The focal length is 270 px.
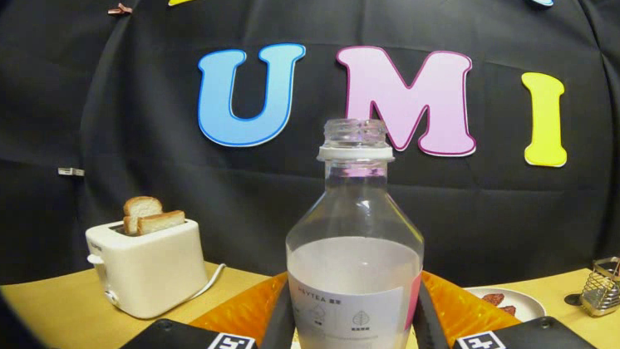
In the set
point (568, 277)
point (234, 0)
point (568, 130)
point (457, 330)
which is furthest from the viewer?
point (234, 0)

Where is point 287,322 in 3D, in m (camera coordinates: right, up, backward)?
(-0.013, -0.078, -0.108)

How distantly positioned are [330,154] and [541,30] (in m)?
0.900

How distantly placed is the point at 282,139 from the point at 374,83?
0.267 meters

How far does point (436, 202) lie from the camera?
0.574 m

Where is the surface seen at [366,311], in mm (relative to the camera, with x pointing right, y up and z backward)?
(20, -63, -94)

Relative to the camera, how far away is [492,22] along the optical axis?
51.4 cm

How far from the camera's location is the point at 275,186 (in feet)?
2.177

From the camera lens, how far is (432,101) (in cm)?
56.6

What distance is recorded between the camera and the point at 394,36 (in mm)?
581

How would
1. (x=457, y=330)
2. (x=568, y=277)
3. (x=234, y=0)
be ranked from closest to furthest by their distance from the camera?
(x=457, y=330)
(x=568, y=277)
(x=234, y=0)

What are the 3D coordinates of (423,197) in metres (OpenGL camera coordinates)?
(0.256, -0.063, -0.581)

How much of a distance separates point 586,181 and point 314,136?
0.784 metres

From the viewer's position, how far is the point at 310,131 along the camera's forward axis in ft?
2.091

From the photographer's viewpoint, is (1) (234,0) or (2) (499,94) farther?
(1) (234,0)

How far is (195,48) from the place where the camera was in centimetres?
71.6

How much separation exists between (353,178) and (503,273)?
0.712 metres

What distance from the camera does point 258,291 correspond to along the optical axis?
124 millimetres

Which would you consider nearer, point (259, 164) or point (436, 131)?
point (436, 131)

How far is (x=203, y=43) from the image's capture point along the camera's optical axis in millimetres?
710

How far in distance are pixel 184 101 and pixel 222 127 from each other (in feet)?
0.586

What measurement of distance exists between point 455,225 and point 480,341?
586 mm
